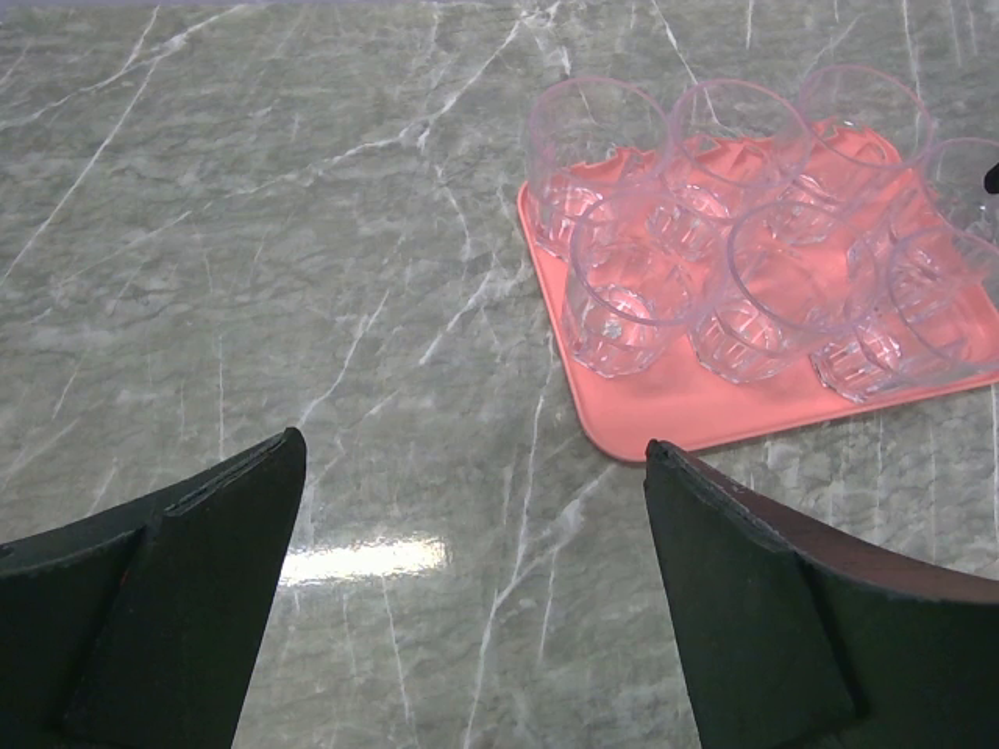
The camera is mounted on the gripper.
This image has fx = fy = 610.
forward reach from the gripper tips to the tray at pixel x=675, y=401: 15 cm.
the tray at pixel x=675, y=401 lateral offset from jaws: Right 12 cm.
